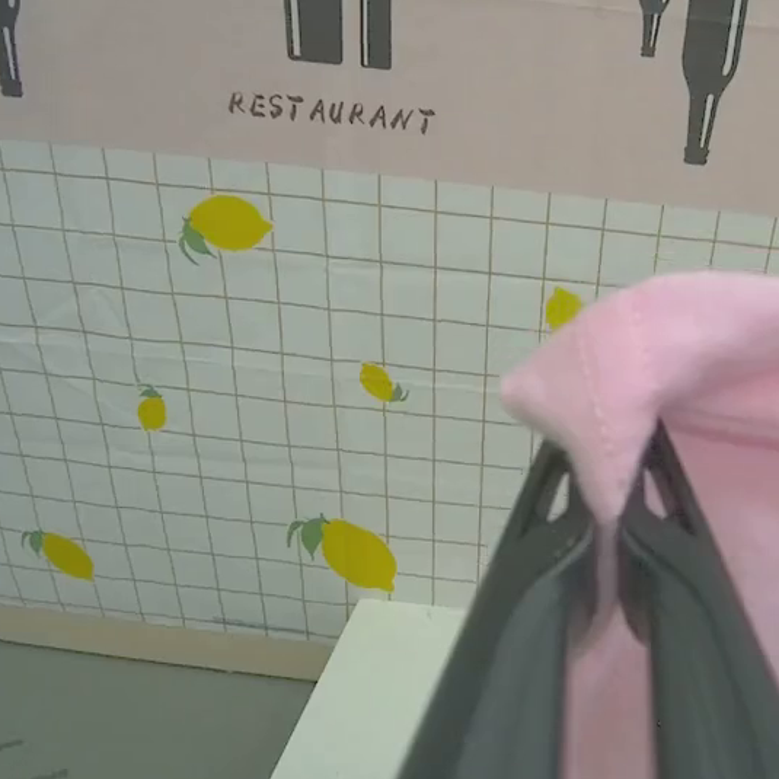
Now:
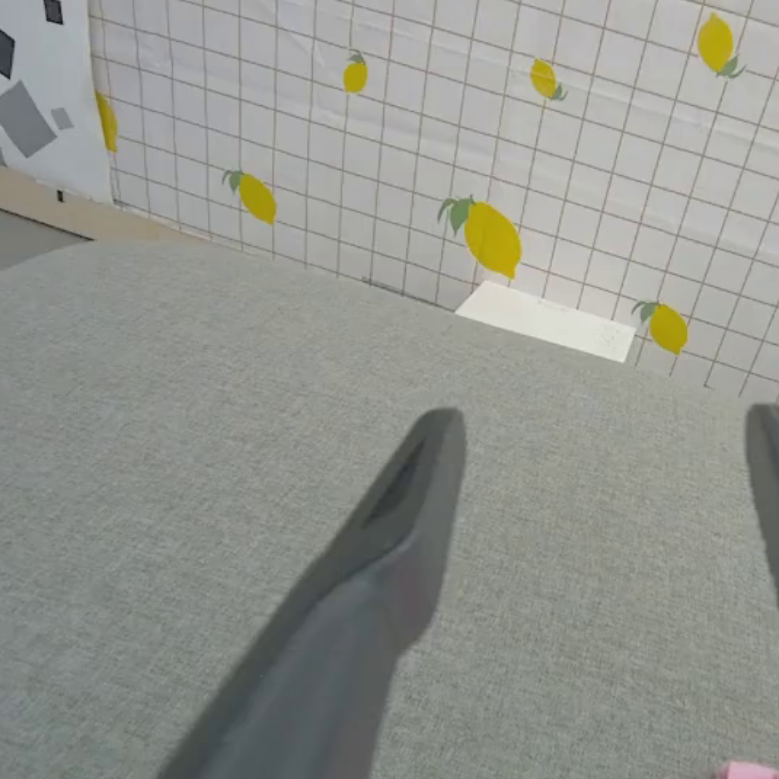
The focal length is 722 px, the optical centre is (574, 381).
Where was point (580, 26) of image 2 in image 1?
[406, 322]
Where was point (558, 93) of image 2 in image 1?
[398, 394]
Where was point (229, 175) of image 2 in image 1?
[28, 536]
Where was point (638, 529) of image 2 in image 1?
out of view
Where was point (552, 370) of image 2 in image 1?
out of view
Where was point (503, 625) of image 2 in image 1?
out of view
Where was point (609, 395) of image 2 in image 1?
out of view
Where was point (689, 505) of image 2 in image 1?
out of view
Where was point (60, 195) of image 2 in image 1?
out of view
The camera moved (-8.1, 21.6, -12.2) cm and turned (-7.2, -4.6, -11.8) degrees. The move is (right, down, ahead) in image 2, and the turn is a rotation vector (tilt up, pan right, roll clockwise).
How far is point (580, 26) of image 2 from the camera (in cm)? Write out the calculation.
Match in image 1: (406, 322)
Lens distortion: small
Corrected for the turn = (406, 322) rotated by (7.2, 4.6, 11.8) degrees = (488, 204)
Disparity in y = 204 - 26 = 178 px
Pixels from centre = 204 - 381 = -177 px
Depth = (focal length · move down - pixels from centre · move ahead) / disparity = (722 · 21.6 - (-177) · (-12.2)) / 178 = (15595.2 - 2159.4) / 178 = 13435.8 / 178 = 75.5 cm
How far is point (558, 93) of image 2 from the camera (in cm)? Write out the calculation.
Match in image 1: (398, 394)
Lens distortion: small
Corrected for the turn = (398, 394) rotated by (7.2, 4.6, 11.8) degrees = (467, 274)
Disparity in y = 274 - 93 = 181 px
Pixels from centre = 274 - 381 = -107 px
Depth = (focal length · move down - pixels from centre · move ahead) / disparity = (722 · 21.6 - (-107) · (-12.2)) / 181 = (15595.2 - 1305.4) / 181 = 14289.8 / 181 = 78.9 cm
